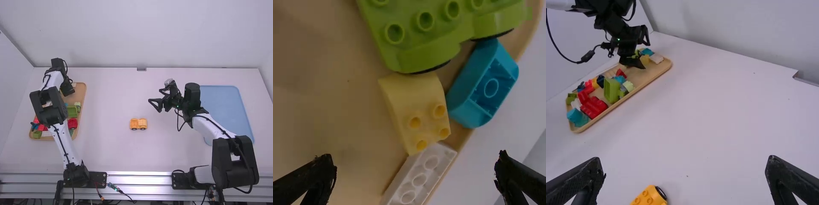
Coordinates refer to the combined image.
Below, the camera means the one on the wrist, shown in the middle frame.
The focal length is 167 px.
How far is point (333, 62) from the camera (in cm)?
8.8
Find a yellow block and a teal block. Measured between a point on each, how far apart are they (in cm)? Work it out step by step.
Yellow block: pixel (401, 100), depth ≈ 9.1 cm
Teal block: pixel (469, 85), depth ≈ 10.6 cm
Difference across the image ≈ 4.3 cm
Depth difference = 10.6 − 9.1 = 1.5 cm
Distance = √(difference across the image² + depth difference²) = √(4.3² + 1.5²) = 4.6 cm
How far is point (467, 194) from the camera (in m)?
0.186
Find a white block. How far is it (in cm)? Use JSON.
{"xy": [418, 171], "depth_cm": 12.2}
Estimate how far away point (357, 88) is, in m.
0.097
